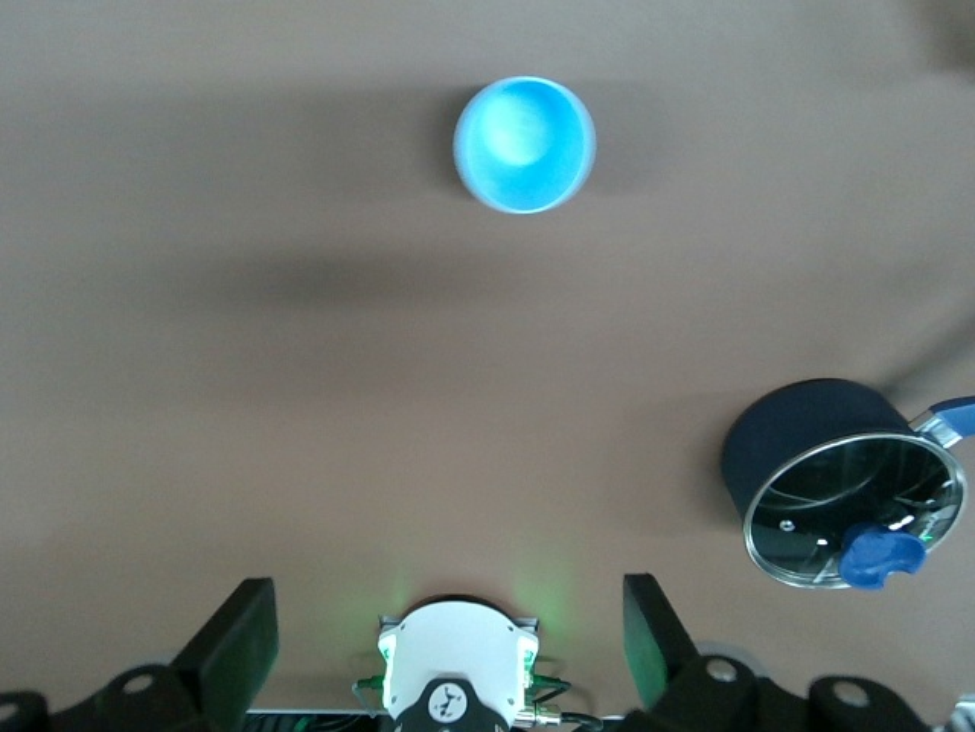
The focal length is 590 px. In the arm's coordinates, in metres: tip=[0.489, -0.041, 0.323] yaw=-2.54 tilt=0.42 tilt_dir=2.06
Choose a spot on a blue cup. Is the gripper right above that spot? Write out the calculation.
Blue cup: at (526, 136)
Where the gripper would land: (493, 227)
Error right in the picture ≈ 0.024 m
Error up in the picture ≈ 0.066 m
Picture right, in the arm's axes = (cos(yaw), sin(yaw)) = (cos(-2.54), sin(-2.54)) = (-0.824, -0.566)
Picture up, in the arm's axes = (-sin(yaw), cos(yaw)) = (0.566, -0.824)
Move = error right · picture right + error up · picture up = 0.024 · (-0.824, -0.566) + 0.066 · (0.566, -0.824) = (0.018, -0.068) m
Goal = tip + move = (0.489, -0.041) + (0.018, -0.068) = (0.507, -0.109) m
Length of the move = √(0.018² + (-0.068)²) = 0.070 m
Lined up (within 0.02 m)? 0.070 ≥ 0.02, so no
